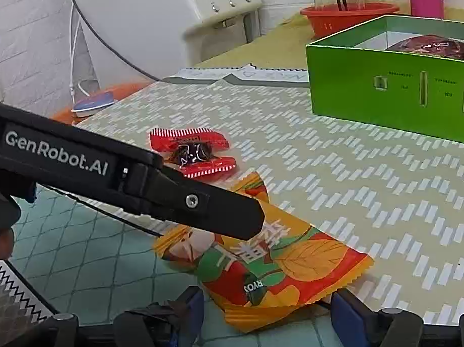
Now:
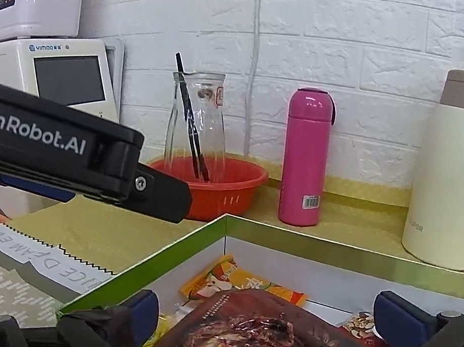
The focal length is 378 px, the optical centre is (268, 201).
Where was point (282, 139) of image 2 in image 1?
out of view
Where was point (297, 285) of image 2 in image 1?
hidden
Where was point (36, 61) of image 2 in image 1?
out of view
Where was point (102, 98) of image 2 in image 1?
out of view
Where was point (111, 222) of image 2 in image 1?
[281, 51]
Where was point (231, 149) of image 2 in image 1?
out of view
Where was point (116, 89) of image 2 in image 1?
out of view
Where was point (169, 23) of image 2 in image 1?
out of view
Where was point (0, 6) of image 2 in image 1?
out of view
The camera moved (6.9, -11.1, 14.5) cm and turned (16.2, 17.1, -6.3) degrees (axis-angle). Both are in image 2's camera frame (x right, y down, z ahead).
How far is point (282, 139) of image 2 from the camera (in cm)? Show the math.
In image 1: out of view, so can't triangulate
Depth ≈ 62.1 cm
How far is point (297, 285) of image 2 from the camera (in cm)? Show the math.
In image 1: hidden, so can't triangulate
Depth ≈ 35.1 cm
